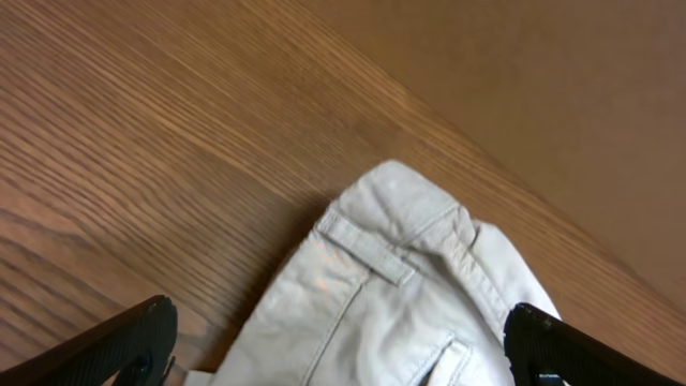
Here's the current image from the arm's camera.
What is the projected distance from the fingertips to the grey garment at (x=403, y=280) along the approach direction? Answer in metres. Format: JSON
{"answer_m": 0.070}
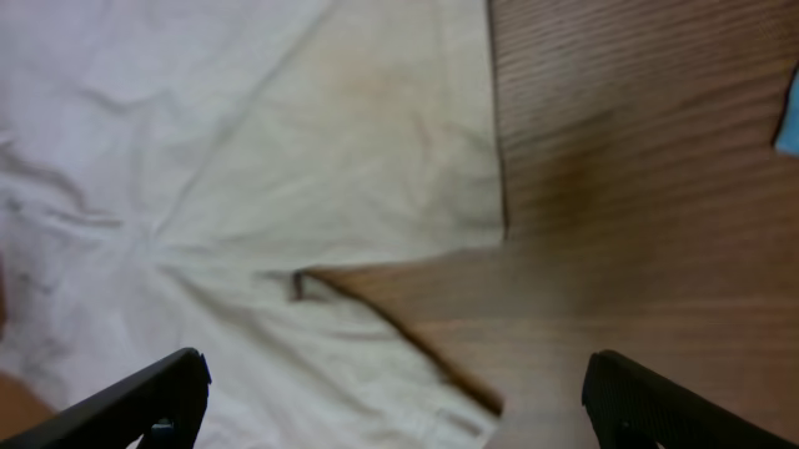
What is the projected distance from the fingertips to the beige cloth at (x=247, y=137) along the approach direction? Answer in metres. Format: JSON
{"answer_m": 0.243}
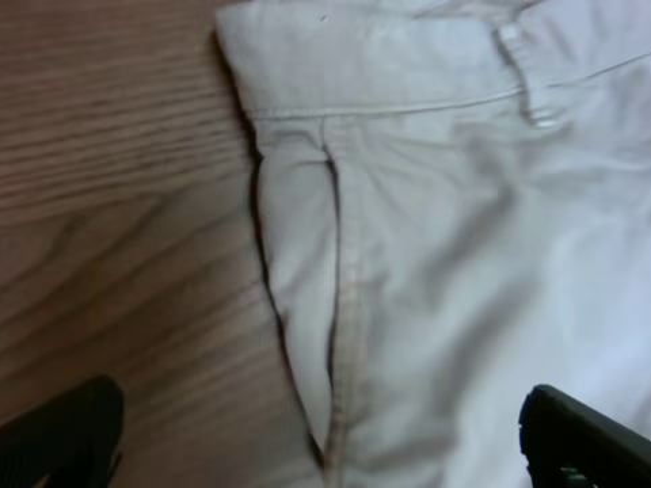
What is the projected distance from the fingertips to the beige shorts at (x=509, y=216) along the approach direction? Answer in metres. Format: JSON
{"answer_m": 0.119}
